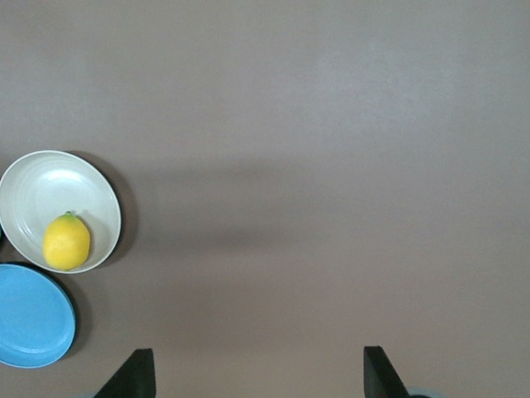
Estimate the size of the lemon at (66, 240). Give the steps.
Real size ≈ 8.8 cm
Opposite edges: (66, 212), (66, 270)
Apparent size = 270 − 212 = 58 px
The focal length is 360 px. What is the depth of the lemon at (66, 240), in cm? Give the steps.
Distance = focal length × real size / apparent size = 360 × 8.8 / 58 = 54.6 cm
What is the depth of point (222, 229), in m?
0.57
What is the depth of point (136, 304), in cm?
60.5
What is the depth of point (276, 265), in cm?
57.8
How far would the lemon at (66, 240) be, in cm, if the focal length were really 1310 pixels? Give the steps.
Distance = focal length × real size / apparent size = 1310 × 8.8 / 58 = 198.8 cm
